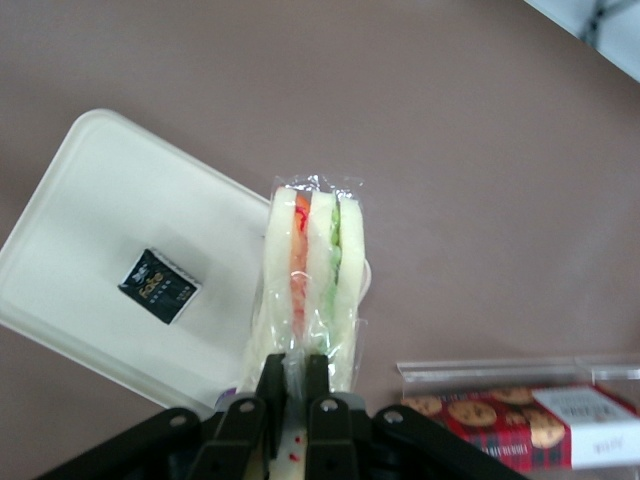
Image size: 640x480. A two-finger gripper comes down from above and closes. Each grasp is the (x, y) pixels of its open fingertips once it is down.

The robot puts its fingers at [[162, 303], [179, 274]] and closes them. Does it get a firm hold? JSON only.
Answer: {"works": false, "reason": "too_narrow"}

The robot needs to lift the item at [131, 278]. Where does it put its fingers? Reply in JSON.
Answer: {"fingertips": [[144, 311], [185, 258]]}

